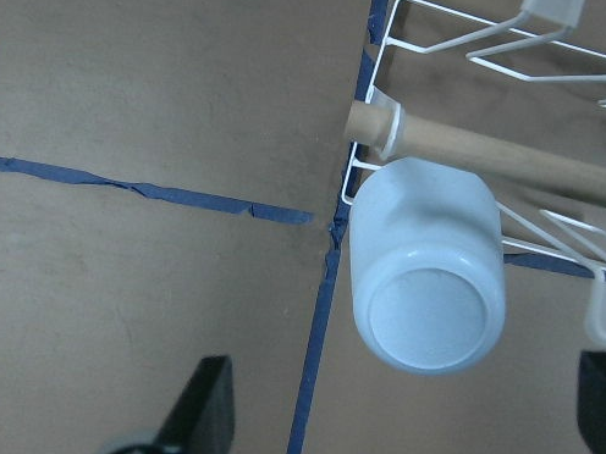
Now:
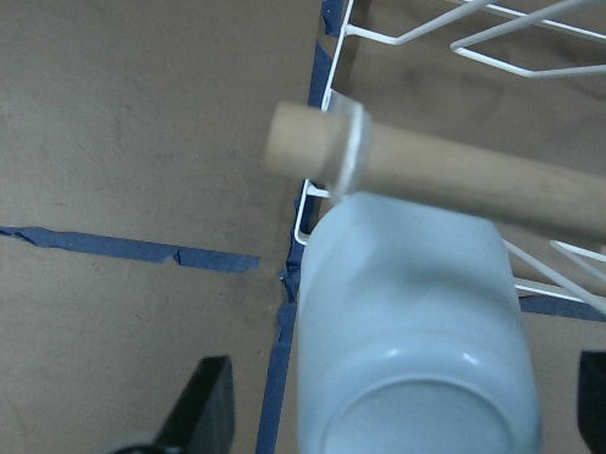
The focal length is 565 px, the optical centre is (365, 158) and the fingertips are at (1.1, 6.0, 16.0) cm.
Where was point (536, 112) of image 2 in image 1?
[533, 108]
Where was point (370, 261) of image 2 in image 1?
[400, 203]
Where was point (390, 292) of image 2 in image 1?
[413, 220]
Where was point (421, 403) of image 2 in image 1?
[430, 283]
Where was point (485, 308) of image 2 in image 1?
[474, 233]
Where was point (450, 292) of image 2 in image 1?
[451, 222]
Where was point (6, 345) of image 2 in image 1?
[120, 272]
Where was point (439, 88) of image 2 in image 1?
[456, 87]
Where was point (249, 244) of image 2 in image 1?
[306, 203]
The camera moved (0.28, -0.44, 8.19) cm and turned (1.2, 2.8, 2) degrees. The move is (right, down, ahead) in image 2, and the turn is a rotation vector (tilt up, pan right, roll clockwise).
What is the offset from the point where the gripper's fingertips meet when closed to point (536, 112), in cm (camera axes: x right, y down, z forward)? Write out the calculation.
In image 1: (533, 108)
Lens distortion: small
With the camera's turn undone = (533, 108) rotated by (-1.2, -2.8, -2) degrees = (501, 115)
Parallax in x = 501 - 536 = -35 px
Pixels from centre = 501 - 365 = 136 px
Depth = (focal length · move right - pixels from centre · move ahead) / parallax = (565 · 0.28 - 136 · 8.19) / (-35) = (158.2 - 1113.84) / (-35) = -955.64 / (-35) = 27.3 cm
Right of the camera = (x - centre x) · depth / focal length = (536 - 365) · 27.3 / 565 = 8.3 cm
Down from the camera = (y - centre y) · depth / focal length = (112 - 158) · 27.3 / 565 = -2.2 cm
From the fingertips = (right, down, depth) - fingertips = (8.3, -2.2, 27.3) - (1.1, 6.0, 16.0) = (7.2, -8.2, 11.3) cm
Is that point where the fingertips would close? no
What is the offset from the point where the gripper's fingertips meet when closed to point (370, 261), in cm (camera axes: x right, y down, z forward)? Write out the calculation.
In image 1: (400, 203)
Lens distortion: small
With the camera's turn undone = (400, 203) rotated by (-1.2, -2.8, -2) degrees = (374, 214)
Parallax in y = 214 - 261 = -47 px
Pixels from centre = 214 - 158 = 56 px
Depth = (focal length · move down - pixels from centre · move ahead) / parallax = (565 · (-0.44) - 56 · 8.19) / (-47) = (-248.6 - 458.64) / (-47) = -707.24 / (-47) = 15.0 cm
Right of the camera = (x - centre x) · depth / focal length = (370 - 365) · 15.0 / 565 = 0.1 cm
Down from the camera = (y - centre y) · depth / focal length = (261 - 158) · 15.0 / 565 = 2.7 cm
From the fingertips = (right, down, depth) - fingertips = (0.1, 2.7, 15.0) - (1.1, 6.0, 16.0) = (-1.0, -3.3, -1.0) cm
Is that point where the fingertips would close? no
